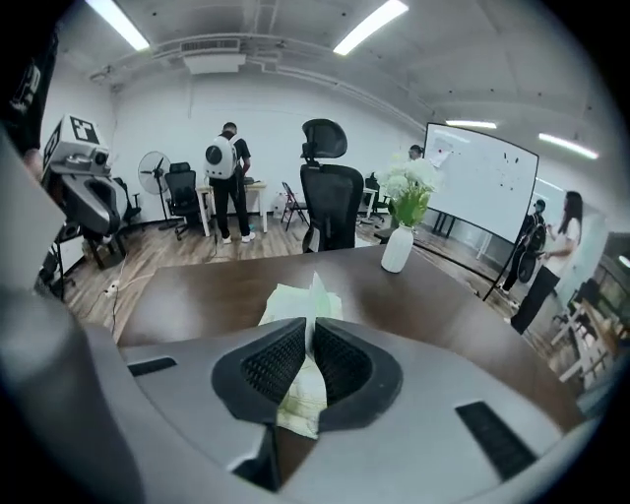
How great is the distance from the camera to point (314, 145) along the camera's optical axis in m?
0.63

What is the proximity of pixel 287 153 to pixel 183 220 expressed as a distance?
2.48 m

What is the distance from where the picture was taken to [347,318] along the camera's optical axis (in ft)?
0.78

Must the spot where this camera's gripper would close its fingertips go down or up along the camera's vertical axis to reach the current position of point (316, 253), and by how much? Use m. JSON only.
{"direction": "up", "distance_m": 0.034}

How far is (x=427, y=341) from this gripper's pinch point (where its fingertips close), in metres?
0.25

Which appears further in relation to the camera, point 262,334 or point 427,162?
point 427,162

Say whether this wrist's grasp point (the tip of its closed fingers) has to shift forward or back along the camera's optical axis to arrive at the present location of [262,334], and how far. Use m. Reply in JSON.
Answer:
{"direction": "back", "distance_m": 0.030}

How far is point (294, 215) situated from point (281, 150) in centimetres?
133.8

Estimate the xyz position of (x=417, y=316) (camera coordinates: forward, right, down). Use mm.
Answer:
(240, 209, 138)

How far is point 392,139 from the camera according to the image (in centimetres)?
318.5

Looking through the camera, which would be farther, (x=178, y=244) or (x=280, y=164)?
(x=280, y=164)

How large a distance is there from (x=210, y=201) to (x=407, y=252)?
297.4 centimetres

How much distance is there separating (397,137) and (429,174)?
4664mm

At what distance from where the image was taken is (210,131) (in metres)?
1.96

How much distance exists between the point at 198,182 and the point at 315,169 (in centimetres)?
281.8

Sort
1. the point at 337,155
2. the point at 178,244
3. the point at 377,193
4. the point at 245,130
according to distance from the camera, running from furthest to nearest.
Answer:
the point at 377,193
the point at 245,130
the point at 178,244
the point at 337,155

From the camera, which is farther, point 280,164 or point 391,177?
point 280,164

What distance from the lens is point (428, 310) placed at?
0.825 ft

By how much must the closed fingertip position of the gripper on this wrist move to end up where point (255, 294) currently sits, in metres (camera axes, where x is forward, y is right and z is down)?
(0.159, -0.101, 0.039)

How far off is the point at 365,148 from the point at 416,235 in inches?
96.08

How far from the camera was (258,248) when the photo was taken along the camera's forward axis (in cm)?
190.9

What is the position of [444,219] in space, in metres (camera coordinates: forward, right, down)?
(3.311, 3.724, -0.785)

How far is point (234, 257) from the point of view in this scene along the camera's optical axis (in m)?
1.67

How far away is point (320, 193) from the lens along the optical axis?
32.00 inches

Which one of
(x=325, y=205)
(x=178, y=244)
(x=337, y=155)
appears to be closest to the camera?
(x=337, y=155)

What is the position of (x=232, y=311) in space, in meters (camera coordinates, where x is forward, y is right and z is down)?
(0.225, -0.136, 0.111)

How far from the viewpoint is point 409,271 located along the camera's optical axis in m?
0.38
